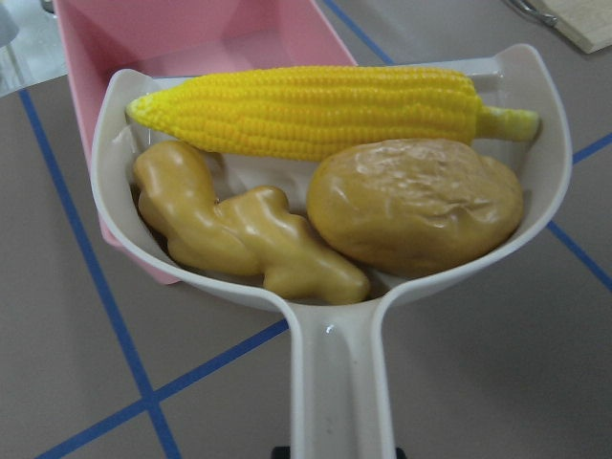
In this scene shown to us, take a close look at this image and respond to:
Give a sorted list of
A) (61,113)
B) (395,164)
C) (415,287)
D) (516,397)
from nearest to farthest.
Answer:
(415,287)
(395,164)
(516,397)
(61,113)

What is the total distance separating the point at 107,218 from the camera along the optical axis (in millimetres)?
176

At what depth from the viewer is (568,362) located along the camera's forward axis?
0.365m

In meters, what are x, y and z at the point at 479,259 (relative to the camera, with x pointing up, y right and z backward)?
(-0.010, 0.062, -0.158)

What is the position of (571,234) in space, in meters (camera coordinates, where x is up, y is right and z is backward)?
(-0.002, 0.250, -0.419)

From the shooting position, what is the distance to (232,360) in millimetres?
364

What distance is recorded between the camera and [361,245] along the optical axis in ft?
0.577

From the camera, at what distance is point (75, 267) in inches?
15.74

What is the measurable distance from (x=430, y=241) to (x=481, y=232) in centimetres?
2.0

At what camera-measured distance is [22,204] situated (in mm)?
429

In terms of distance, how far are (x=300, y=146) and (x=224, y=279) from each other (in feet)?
0.217

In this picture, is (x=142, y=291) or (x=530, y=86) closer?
(x=530, y=86)

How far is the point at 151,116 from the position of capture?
19.5cm

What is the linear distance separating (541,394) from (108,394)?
344 millimetres

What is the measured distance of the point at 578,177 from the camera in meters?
0.449

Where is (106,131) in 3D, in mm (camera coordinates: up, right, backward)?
(44, -88, -196)

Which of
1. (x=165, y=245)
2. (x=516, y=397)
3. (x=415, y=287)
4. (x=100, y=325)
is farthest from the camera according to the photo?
(x=100, y=325)

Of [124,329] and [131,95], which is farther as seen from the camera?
[124,329]

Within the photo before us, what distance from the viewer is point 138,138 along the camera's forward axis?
209 millimetres

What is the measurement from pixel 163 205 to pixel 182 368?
0.218m

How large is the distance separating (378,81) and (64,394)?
337 mm

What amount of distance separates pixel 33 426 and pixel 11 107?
34.0cm

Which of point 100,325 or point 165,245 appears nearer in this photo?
point 165,245
